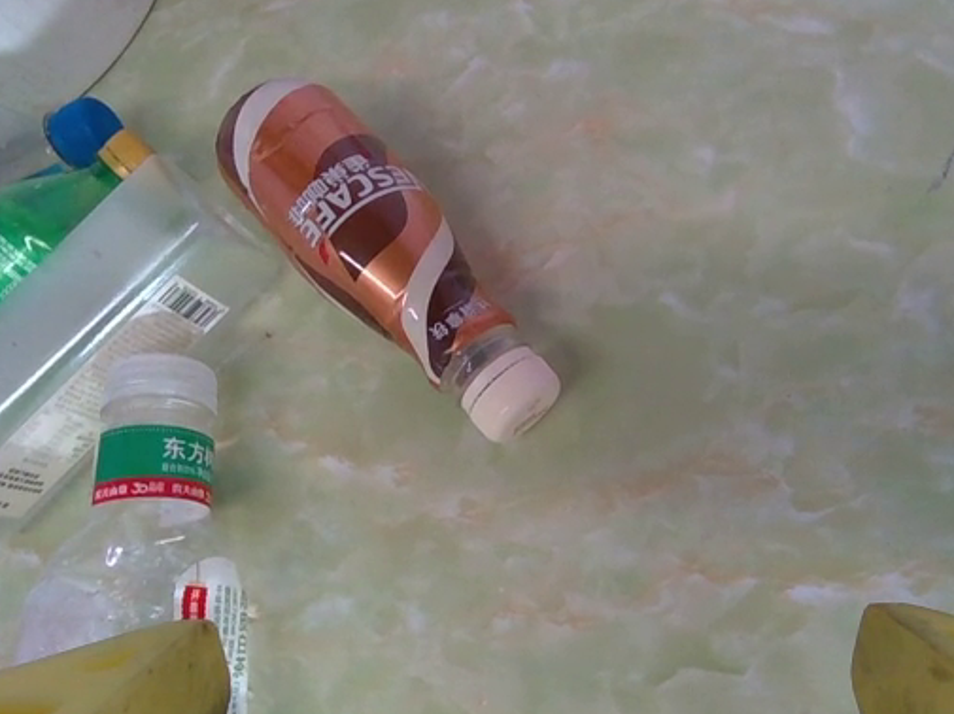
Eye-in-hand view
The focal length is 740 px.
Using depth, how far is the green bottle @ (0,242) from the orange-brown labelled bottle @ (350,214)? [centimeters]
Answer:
approximately 16.8 cm
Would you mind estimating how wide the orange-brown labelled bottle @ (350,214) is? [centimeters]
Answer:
approximately 4.8 cm
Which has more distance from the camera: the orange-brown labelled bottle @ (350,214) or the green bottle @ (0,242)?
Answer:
the green bottle
